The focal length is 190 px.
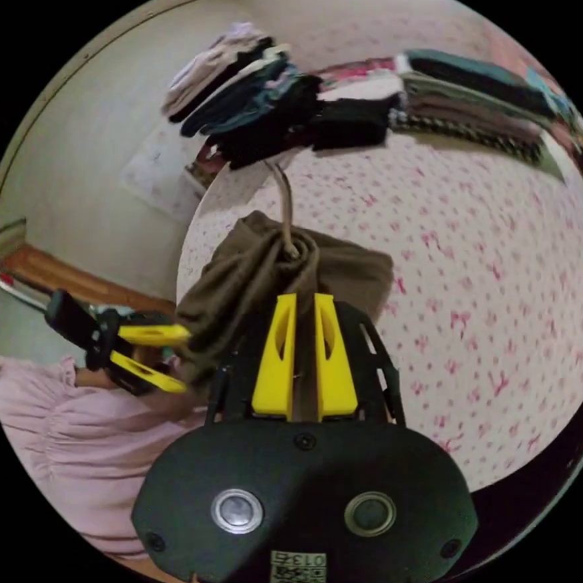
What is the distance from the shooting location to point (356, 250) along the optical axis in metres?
0.245

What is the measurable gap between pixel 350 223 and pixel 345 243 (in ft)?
0.225

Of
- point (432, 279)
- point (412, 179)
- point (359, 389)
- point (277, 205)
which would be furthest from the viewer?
point (277, 205)

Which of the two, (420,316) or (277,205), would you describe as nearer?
(420,316)

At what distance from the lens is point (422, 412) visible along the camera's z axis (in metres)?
0.160

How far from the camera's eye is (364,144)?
0.344 m

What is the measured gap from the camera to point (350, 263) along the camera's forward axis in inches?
9.37

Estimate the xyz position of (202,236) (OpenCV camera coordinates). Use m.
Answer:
(-0.312, -0.192, 0.598)

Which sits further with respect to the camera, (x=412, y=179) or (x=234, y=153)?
(x=234, y=153)

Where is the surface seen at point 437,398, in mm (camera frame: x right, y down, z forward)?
(175, 128, 157)

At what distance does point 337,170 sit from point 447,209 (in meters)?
0.253

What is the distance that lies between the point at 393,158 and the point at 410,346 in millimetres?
368

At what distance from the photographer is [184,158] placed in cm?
149.8

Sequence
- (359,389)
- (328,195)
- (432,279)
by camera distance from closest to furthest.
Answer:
(359,389) → (432,279) → (328,195)

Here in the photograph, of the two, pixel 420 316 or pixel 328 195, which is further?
pixel 328 195

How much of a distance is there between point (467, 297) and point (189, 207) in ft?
7.686

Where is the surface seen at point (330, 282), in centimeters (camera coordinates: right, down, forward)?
(5.4, -1.3, 25.7)

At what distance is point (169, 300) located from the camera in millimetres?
2051

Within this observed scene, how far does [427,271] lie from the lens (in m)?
0.212

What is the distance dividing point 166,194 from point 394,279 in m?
2.208

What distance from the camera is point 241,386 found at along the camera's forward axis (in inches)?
2.59

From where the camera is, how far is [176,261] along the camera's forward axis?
6.393 feet

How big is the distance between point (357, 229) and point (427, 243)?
0.117 m
